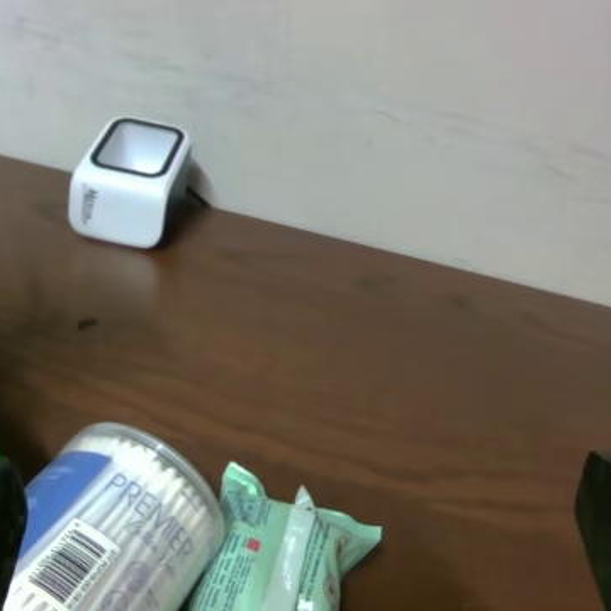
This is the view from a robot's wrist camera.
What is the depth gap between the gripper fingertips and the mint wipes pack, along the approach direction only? The mint wipes pack lies ahead of the gripper tips, along the gripper axis, by 103 mm.
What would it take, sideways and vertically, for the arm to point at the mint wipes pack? The horizontal and vertical correction to target the mint wipes pack is 3 mm to the right and 125 mm down.
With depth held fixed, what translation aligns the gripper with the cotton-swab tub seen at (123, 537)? Pointing the fingers straight at the cotton-swab tub calls for a shift of 58 mm to the left and 80 mm down.
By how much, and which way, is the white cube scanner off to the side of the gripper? In the left-right direction, the white cube scanner is displaced from the claw by 147 mm to the left.
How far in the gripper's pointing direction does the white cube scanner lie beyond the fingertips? Along the tool axis, the white cube scanner sits beyond the tool tip by 413 mm.
